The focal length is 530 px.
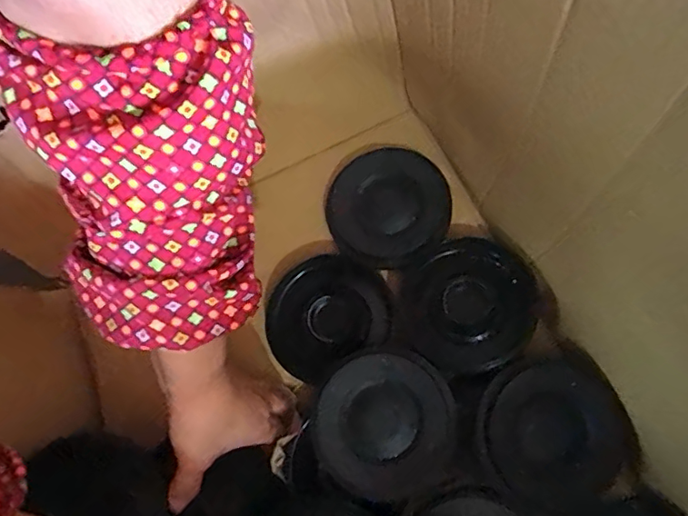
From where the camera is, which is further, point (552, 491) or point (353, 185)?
point (353, 185)

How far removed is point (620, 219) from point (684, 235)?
51mm

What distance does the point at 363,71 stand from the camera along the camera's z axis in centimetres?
49.9

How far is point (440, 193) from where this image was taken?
0.523 metres

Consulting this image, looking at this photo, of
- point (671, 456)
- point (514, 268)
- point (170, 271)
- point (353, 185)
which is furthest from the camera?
point (353, 185)

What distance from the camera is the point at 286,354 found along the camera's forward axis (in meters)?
0.503

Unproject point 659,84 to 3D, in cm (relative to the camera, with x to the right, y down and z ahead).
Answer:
(14.3, -7.8, 23.2)

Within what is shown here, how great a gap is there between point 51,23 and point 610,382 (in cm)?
45.0

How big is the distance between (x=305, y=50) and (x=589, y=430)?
16.11 inches

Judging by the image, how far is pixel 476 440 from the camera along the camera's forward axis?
44.7 centimetres

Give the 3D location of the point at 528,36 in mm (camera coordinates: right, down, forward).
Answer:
(107, -128, 300)

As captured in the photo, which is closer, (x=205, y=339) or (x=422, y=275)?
(x=205, y=339)

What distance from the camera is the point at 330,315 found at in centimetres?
51.4

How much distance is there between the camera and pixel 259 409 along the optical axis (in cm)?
43.4

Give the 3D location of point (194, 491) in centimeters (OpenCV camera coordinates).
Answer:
(-11.6, 18.2, 42.2)

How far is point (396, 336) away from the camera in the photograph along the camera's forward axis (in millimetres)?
499

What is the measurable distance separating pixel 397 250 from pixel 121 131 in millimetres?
311

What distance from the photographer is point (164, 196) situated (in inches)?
11.17

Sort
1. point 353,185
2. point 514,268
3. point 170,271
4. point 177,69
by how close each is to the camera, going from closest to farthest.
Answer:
1. point 177,69
2. point 170,271
3. point 514,268
4. point 353,185

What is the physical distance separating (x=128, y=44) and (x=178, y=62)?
0.023 m

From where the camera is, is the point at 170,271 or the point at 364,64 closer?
the point at 170,271

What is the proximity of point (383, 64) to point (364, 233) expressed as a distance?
16.2 centimetres

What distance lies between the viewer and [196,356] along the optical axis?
1.232 ft
